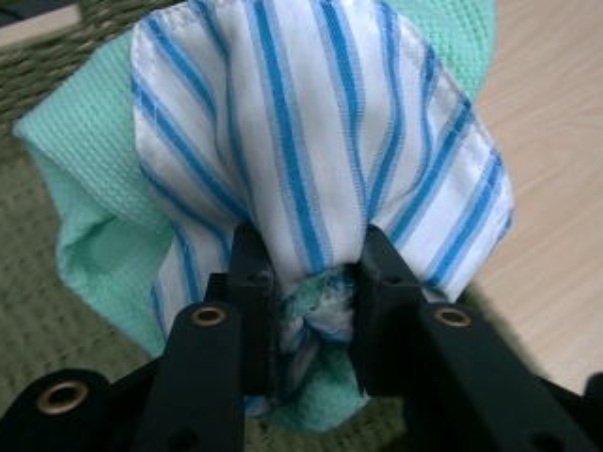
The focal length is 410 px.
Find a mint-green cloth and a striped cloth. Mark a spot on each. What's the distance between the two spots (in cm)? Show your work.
Mint-green cloth: pixel (76, 129), depth ≈ 10.7 cm
Striped cloth: pixel (311, 136), depth ≈ 8.6 cm
Offset across the image ≈ 6.0 cm
Depth offset = 10.7 − 8.6 = 2.1 cm
Straight-line distance = √(offset across the image² + depth offset²) = √(6.0² + 2.1²) = 6.4 cm
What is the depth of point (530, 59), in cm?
39.4
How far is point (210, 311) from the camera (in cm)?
7.2
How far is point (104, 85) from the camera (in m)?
0.107
